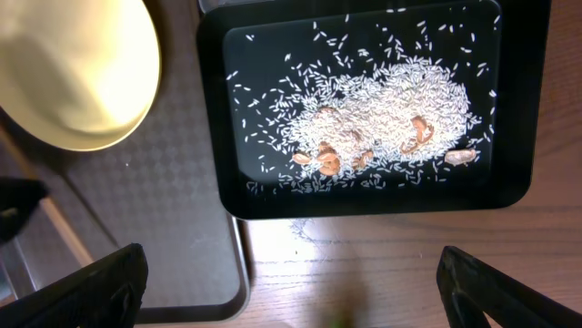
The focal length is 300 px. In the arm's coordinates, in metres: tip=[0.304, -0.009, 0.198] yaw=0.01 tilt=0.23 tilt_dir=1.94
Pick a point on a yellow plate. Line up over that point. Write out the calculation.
Yellow plate: pixel (79, 46)
Spot straight below the gripper: (306, 153)
Error right in the picture ≈ -0.227 m
Error up in the picture ≈ 0.102 m
Picture right, in the arm's axes = (cos(yaw), sin(yaw)) = (cos(0.01), sin(0.01)) = (1.000, 0.010)
Picture up, in the arm's axes = (-sin(yaw), cos(yaw)) = (-0.010, 1.000)
Move = error right × picture right + error up × picture up = -0.227 × (1.000, 0.010) + 0.102 × (-0.010, 1.000) = (-0.228, 0.100) m
New position = tip + move = (0.304, -0.009) + (-0.228, 0.100) = (0.076, 0.091) m
Distance to move = √((-0.228)² + 0.100²) = 0.249 m
Lined up before moving (within 0.02 m)? 0.249 ≥ 0.02, so no
